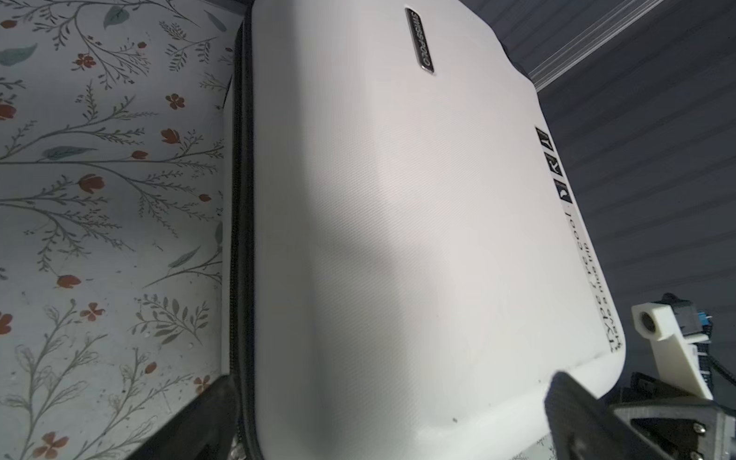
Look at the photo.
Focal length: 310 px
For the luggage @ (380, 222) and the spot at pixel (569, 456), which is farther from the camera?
luggage @ (380, 222)
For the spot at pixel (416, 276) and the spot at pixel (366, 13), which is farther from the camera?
spot at pixel (366, 13)
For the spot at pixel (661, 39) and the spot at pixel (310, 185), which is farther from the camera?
spot at pixel (661, 39)
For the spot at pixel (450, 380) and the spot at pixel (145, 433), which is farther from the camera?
spot at pixel (145, 433)
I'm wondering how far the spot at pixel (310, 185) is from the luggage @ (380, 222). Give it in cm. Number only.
3.5
